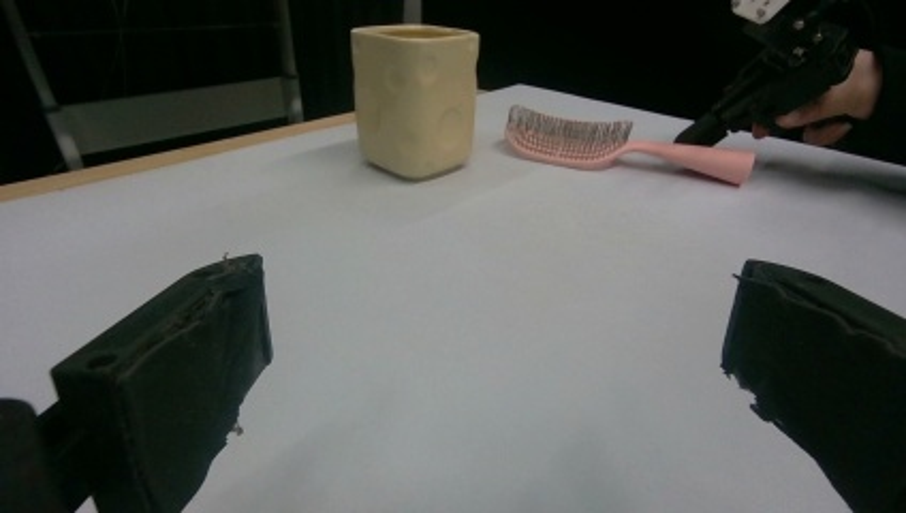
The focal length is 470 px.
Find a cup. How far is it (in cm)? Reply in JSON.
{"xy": [413, 58], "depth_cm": 33.1}
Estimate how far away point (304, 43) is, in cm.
173.1
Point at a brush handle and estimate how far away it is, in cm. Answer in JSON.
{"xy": [721, 163], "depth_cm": 40.6}
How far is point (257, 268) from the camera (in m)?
0.083
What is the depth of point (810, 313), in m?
0.071
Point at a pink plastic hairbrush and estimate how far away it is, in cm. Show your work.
Pixel: (580, 144)
Edges: (507, 131), (753, 166)
Size in the image = √((753 - 507)² + (166 - 131)²) = 248 px
Real size ≈ 21.9 cm
Distance = focal length · real size / size in the image = 470 · 21.9 / 248 = 41.5 cm
